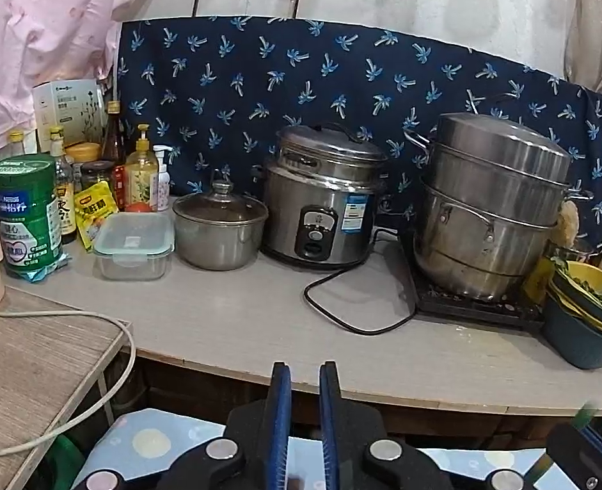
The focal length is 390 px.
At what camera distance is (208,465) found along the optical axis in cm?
6.7

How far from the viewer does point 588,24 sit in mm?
780

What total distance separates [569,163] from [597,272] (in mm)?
286

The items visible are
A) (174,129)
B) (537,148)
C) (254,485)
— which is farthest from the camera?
(174,129)

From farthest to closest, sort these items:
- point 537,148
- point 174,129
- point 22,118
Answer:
point 174,129
point 22,118
point 537,148

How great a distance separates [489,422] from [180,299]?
0.64 metres

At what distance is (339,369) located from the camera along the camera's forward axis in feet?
1.76

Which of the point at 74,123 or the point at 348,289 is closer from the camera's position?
the point at 348,289

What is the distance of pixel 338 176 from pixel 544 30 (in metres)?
0.85

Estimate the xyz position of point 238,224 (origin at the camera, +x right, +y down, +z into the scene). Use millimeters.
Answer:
(-115, -38, 717)

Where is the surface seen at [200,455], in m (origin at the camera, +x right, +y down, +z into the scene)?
(-0.021, 0.043, 0.070)

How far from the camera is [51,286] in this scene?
0.60 meters

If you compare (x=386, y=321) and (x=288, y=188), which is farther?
(x=288, y=188)

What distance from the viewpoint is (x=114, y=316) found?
0.56 m

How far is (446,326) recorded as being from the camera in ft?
2.23

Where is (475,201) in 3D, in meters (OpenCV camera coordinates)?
(0.298, -0.078, 0.625)

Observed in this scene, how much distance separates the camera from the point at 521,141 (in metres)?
0.56

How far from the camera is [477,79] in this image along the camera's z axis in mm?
858

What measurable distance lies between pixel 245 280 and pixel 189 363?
24.6 centimetres

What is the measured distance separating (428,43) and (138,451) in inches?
39.46

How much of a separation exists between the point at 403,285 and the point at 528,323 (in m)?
0.28

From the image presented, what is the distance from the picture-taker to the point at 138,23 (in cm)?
89.0

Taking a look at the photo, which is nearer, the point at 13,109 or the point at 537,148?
the point at 537,148
